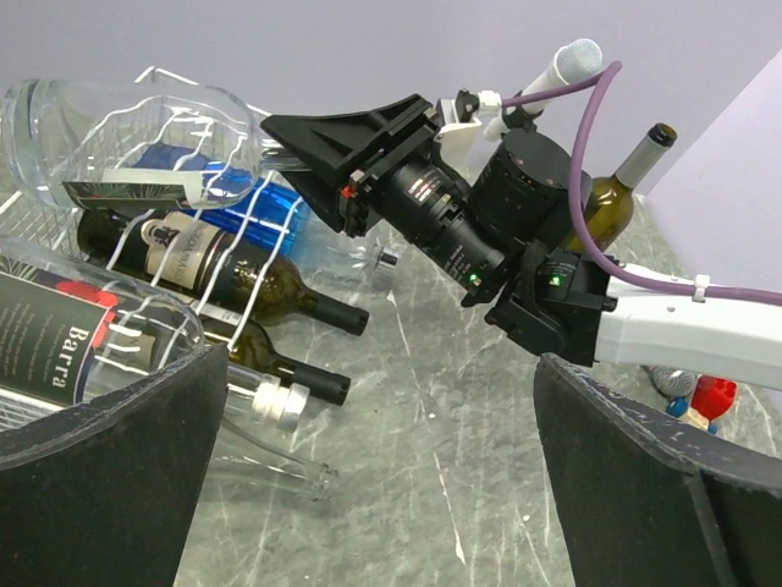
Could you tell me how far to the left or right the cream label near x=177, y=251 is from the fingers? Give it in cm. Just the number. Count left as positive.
+21

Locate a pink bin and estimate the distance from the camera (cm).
pink bin not visible

